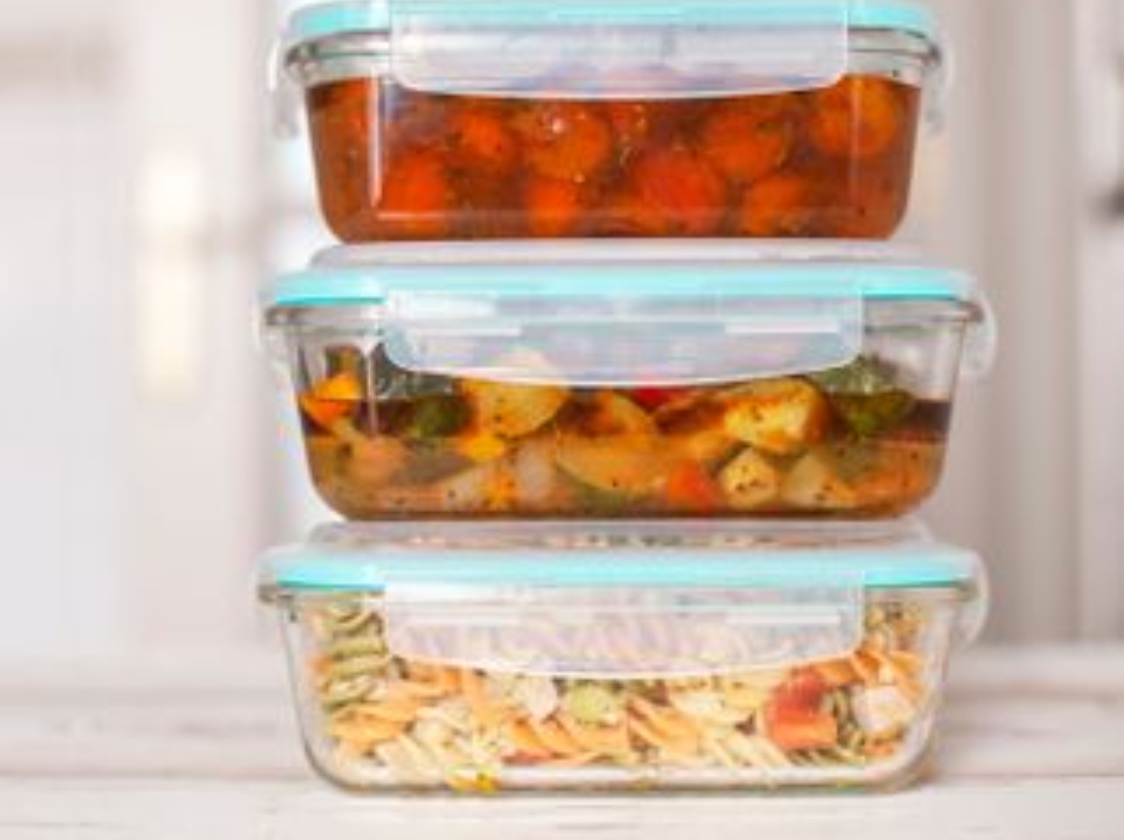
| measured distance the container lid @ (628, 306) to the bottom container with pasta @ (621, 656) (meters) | 0.10 |
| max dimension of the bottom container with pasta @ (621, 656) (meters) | 0.19 |
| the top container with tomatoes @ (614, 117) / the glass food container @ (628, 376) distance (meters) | 0.08 |
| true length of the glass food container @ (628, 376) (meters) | 0.20 |
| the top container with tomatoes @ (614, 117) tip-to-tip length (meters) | 0.18 |
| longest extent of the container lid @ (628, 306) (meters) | 0.21 |
